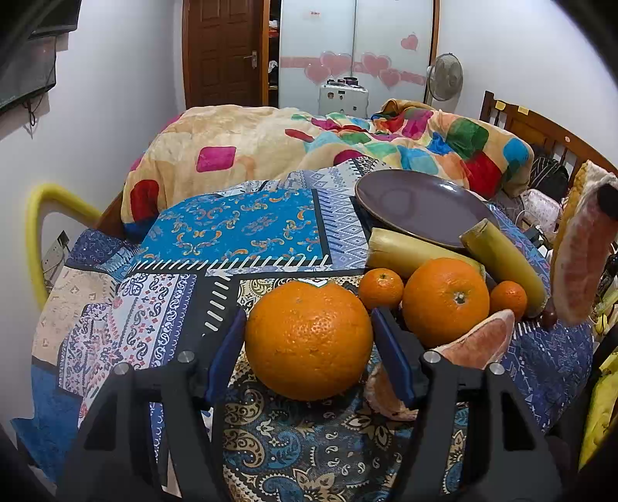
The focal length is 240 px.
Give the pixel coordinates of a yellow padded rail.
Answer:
[32, 232]

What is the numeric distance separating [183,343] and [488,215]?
0.37 metres

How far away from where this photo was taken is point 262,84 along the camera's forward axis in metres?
1.57

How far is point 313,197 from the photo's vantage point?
0.964 feet

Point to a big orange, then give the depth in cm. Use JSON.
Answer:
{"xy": [309, 341], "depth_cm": 9.3}

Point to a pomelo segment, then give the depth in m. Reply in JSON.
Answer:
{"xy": [479, 343], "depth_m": 0.099}

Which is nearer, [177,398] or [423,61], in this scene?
[177,398]

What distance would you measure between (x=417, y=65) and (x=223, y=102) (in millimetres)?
2024

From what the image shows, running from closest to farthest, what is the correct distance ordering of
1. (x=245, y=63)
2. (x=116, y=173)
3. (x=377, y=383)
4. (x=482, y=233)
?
(x=377, y=383) < (x=482, y=233) < (x=116, y=173) < (x=245, y=63)

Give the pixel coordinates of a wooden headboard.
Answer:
[541, 127]

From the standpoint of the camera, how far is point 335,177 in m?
0.45

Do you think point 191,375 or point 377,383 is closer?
point 191,375

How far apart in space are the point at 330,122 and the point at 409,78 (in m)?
1.52

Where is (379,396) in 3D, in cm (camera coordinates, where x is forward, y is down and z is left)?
(9.4, 7.1, -3.3)

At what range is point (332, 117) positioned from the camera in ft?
3.22

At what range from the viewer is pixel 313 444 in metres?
0.10

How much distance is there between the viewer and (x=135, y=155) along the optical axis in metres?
1.35

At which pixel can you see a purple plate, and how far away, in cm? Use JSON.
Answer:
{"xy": [421, 204], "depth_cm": 28.7}

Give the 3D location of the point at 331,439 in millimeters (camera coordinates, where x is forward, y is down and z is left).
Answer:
(97, 103, -11)

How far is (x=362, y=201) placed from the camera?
24.9cm

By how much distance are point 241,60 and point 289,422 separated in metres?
2.78

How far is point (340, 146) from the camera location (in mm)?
469
